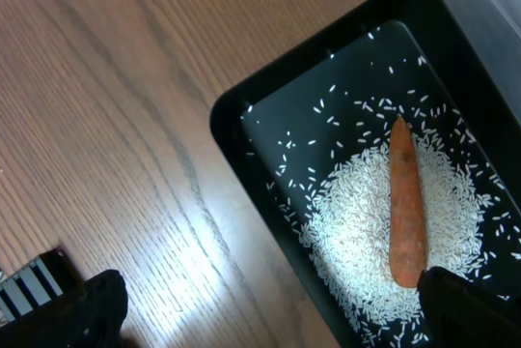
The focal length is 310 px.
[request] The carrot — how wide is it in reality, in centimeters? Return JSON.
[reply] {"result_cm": 2}
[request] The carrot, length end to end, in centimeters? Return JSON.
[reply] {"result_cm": 12}
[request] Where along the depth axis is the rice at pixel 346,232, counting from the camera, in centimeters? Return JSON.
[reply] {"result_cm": 26}
